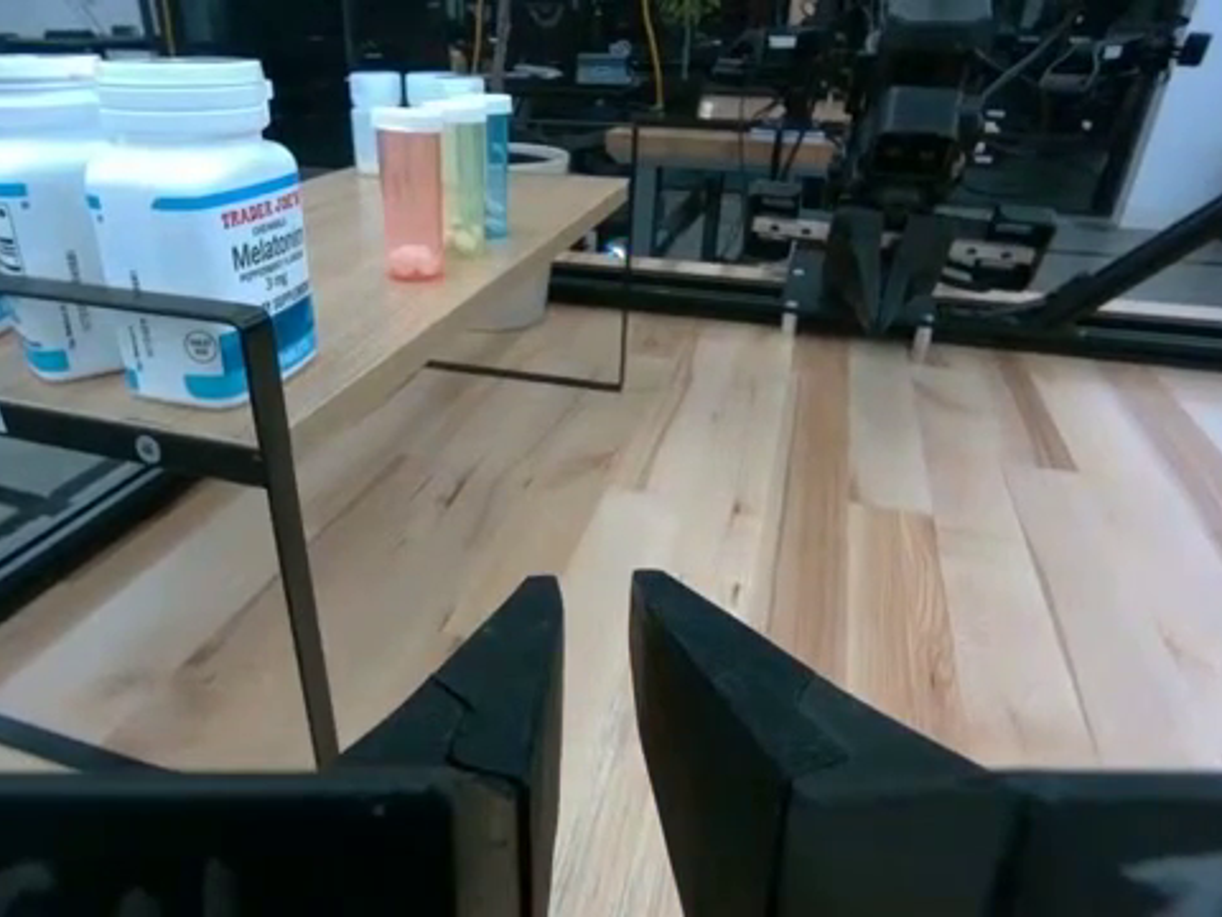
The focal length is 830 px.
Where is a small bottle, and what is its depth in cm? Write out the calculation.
Position in the image: (408, 126)
Opposite edges: (407, 110), (411, 278)
Size in pixels = sqrt((411 - 407)^2 + (278 - 110)^2) = 168 px
True size ≈ 6.1 cm
Distance from the camera = focal length * true size / size in pixels = 830 * 6.1 / 168 = 30.1 cm
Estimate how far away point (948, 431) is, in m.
0.540
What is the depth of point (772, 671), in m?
0.076
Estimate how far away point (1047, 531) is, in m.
0.434
